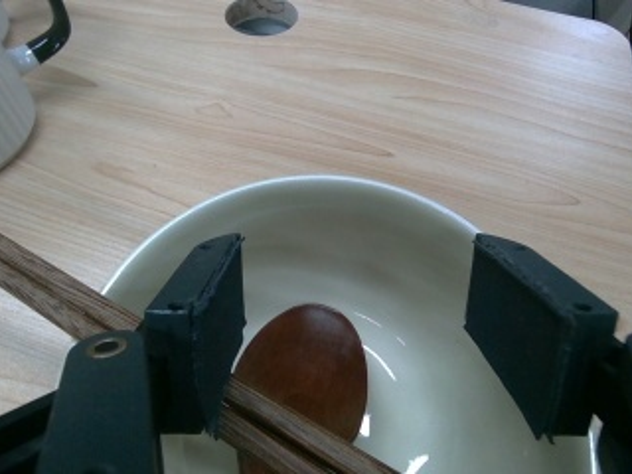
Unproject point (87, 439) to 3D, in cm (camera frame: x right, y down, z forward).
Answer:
(-2.6, 2.3, 4.9)

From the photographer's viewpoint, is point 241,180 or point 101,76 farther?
point 101,76

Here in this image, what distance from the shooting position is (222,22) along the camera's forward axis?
0.29 metres

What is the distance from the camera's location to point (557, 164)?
0.23 metres

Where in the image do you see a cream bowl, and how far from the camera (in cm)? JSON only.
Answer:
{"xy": [316, 186], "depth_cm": 12.9}

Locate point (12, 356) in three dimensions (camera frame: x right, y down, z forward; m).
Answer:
(-0.117, 0.046, 0.164)

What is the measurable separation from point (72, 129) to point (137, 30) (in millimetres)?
92

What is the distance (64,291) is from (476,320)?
8.9cm

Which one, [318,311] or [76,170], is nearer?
[318,311]

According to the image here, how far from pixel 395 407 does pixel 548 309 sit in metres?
0.10

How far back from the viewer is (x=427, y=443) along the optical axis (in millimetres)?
150

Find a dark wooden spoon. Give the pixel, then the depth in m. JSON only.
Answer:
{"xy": [307, 364], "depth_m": 0.137}

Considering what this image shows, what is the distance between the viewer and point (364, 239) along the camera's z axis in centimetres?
14.0

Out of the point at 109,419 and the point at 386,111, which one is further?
the point at 386,111

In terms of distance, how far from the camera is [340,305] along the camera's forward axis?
15.8 centimetres

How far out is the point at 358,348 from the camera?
148mm

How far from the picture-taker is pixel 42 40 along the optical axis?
22.3 cm

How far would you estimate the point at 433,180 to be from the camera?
22.1 cm

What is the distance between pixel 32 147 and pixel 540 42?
319 mm
